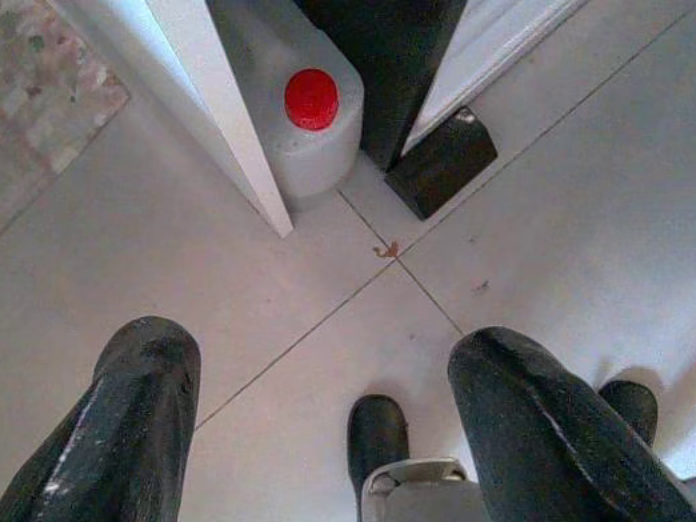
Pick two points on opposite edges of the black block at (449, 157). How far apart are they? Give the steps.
True size ≈ 12.5 cm
Edge pixels: (402, 200), (485, 126)
Apparent size = √((485 − 402)² + (200 − 126)²) = 111 px
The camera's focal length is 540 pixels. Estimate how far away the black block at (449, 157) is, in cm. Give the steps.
Depth = focal length × true size ÷ apparent size = 540 × 12.5 ÷ 111 = 60.8 cm
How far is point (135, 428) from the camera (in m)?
0.066
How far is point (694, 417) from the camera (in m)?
0.618
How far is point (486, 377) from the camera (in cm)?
9.1
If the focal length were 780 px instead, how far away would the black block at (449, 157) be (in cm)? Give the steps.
Depth = focal length × true size ÷ apparent size = 780 × 12.5 ÷ 111 = 87.8 cm
